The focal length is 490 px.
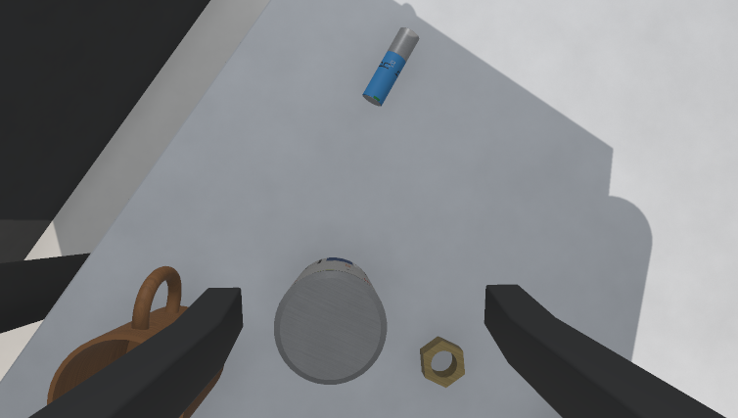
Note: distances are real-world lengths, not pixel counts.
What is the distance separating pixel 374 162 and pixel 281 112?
88 mm

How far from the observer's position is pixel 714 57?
17.09 inches

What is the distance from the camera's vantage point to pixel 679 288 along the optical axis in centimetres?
42.6

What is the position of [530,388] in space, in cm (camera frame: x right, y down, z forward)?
(13.4, 14.9, 41.5)

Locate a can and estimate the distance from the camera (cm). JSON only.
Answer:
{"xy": [330, 323], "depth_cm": 28.6}

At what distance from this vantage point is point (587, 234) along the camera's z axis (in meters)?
0.42

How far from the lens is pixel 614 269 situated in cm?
42.3

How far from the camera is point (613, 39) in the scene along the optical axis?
1.407ft

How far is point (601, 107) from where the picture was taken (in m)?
0.43

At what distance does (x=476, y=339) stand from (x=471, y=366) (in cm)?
2.3

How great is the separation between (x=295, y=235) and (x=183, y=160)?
4.34 inches

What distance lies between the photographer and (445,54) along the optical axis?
0.42 meters

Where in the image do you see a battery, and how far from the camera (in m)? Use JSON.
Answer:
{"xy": [391, 67], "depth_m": 0.398}

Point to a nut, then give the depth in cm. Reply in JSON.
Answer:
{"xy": [446, 374], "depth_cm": 40.0}

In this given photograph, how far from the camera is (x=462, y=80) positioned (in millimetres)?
420

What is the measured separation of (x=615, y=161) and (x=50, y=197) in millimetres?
954

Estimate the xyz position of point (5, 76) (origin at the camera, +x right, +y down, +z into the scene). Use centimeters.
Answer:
(-48.7, -17.7, 65.3)
